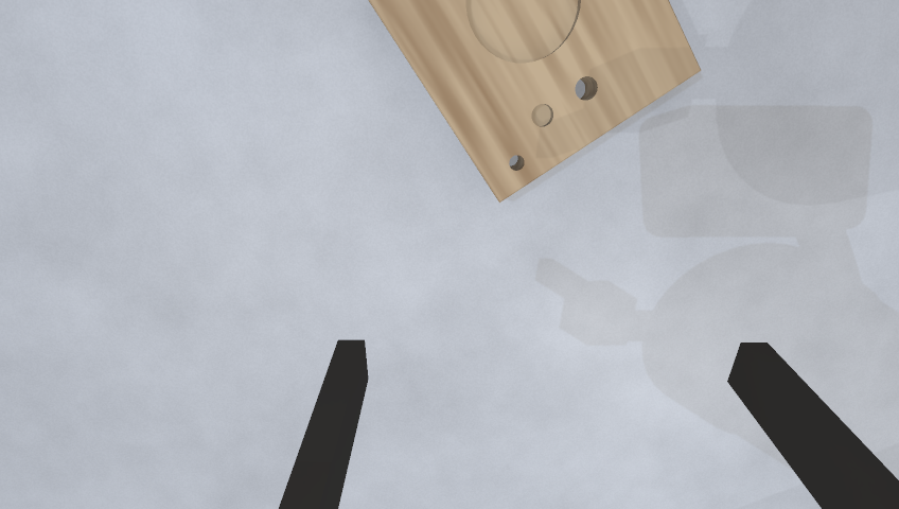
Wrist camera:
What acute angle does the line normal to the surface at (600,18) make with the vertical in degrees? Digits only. 0
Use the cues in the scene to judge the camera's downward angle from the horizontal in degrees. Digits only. 72
